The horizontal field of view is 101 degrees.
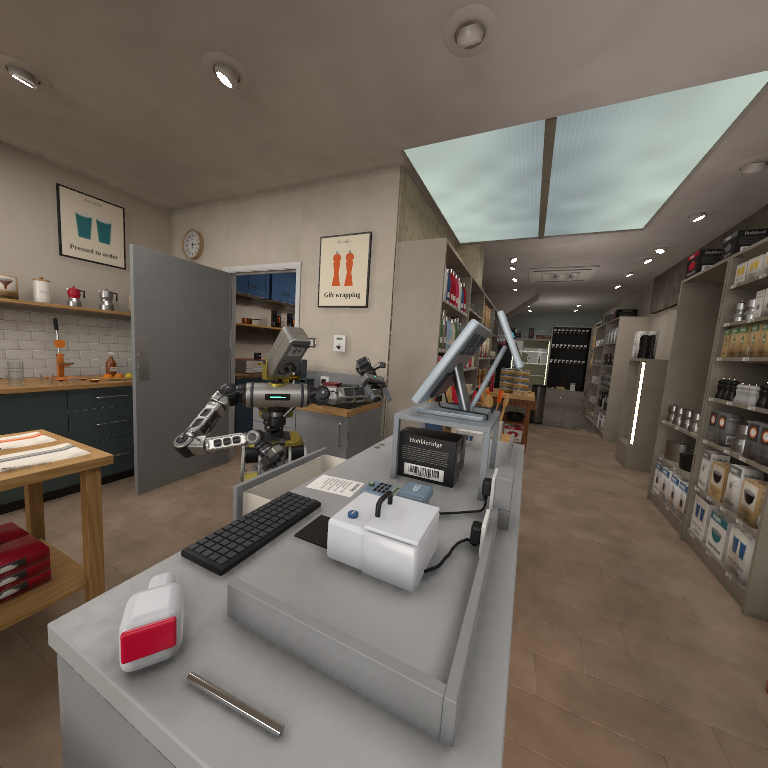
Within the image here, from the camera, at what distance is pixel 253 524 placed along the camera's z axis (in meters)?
0.700

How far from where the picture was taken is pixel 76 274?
283.7 centimetres

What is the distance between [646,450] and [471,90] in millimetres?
4355

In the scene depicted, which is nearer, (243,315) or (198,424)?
(198,424)

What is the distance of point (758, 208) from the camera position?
104.05 inches

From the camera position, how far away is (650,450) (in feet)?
12.907

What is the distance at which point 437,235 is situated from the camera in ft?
10.866

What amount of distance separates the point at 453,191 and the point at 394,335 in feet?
4.575

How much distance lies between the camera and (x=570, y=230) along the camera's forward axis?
336.0cm

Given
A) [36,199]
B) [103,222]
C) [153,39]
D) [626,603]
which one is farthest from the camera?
[103,222]

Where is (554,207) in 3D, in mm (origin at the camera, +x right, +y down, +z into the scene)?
(1559, -1614, 2878)

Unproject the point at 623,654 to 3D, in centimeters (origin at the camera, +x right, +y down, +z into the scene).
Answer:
(110.4, 124.7, 145.1)

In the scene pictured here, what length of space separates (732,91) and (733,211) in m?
1.720

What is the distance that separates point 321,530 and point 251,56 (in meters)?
2.157

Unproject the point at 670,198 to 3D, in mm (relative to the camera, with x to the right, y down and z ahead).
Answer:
(2330, -1509, 2561)

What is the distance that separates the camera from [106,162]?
2583 millimetres

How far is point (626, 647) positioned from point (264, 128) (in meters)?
3.531

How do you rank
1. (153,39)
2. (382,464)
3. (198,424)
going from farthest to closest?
(153,39), (198,424), (382,464)

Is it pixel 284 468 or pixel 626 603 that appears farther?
pixel 626 603

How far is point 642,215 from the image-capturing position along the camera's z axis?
115.05 inches

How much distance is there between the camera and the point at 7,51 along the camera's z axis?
5.236 feet

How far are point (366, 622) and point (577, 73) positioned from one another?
7.653ft
